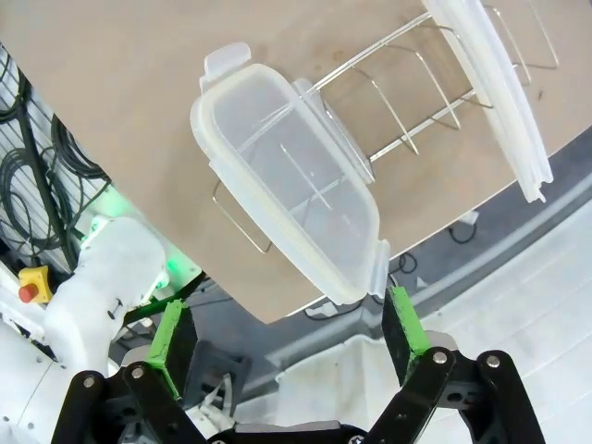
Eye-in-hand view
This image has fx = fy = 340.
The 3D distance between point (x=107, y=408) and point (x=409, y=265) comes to 149.3 cm.
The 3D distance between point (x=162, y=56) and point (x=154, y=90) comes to 3.6 cm.
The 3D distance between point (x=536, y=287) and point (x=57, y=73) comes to 158.1 cm.
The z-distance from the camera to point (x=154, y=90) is 30.6 cm.
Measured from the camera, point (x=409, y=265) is 145.9 cm away.
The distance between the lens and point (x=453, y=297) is 143.6 cm.
